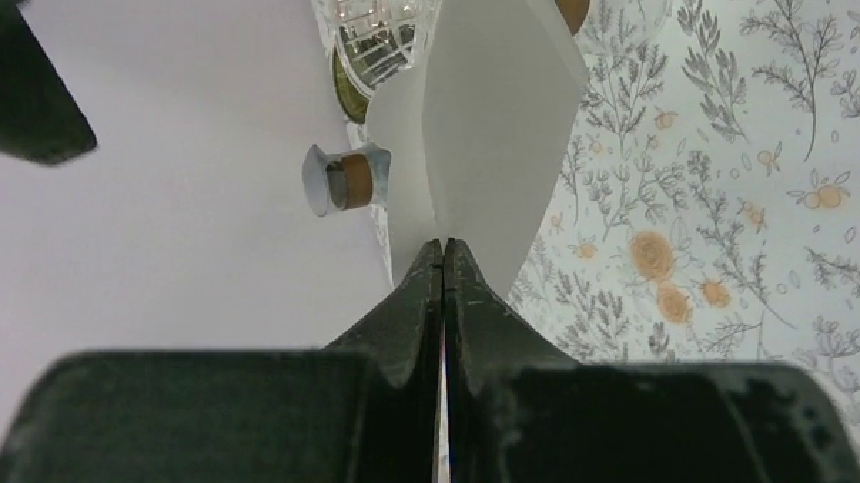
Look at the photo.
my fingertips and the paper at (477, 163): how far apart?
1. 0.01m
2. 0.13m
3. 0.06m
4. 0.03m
4. 0.03m
